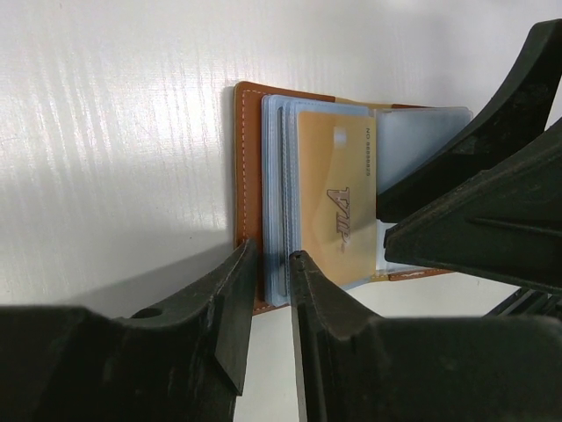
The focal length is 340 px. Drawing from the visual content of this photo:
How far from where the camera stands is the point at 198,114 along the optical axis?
0.140 metres

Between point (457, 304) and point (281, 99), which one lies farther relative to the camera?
point (457, 304)

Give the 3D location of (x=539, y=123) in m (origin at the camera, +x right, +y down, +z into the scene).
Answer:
(0.125, -0.045, 0.166)

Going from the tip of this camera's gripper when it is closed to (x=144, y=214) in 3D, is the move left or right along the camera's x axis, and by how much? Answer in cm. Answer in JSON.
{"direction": "left", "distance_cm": 4.7}

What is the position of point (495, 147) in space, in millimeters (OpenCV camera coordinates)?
(107, -34, 172)

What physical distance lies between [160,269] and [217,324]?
0.201 ft

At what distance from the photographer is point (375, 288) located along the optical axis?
8.50 inches

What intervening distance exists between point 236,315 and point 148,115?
0.264ft

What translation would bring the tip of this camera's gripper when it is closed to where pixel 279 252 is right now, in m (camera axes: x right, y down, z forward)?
(0.005, -0.002, 0.007)

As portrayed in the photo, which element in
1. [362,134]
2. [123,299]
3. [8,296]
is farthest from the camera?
[362,134]

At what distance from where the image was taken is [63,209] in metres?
0.116

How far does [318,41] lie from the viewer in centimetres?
17.4

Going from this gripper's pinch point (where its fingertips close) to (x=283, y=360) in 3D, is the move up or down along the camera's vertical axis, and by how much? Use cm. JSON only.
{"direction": "down", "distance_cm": 5.6}

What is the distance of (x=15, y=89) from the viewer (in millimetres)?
106

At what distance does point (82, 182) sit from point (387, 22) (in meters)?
0.189

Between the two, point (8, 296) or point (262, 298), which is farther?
point (262, 298)

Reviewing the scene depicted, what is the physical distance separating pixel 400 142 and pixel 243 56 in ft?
0.327

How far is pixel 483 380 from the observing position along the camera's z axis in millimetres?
30

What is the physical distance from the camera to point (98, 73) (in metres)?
0.118

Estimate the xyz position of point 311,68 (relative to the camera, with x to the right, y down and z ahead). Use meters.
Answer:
(0.014, -0.074, 0.173)

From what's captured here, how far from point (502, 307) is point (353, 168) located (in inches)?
10.62

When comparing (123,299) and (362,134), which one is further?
(362,134)

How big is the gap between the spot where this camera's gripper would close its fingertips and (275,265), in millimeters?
8

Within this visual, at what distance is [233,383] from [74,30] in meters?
0.128

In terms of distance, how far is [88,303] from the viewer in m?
0.122

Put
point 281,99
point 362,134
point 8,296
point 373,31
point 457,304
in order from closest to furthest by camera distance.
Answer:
point 8,296 → point 281,99 → point 362,134 → point 373,31 → point 457,304

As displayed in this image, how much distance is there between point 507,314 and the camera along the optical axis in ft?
1.131
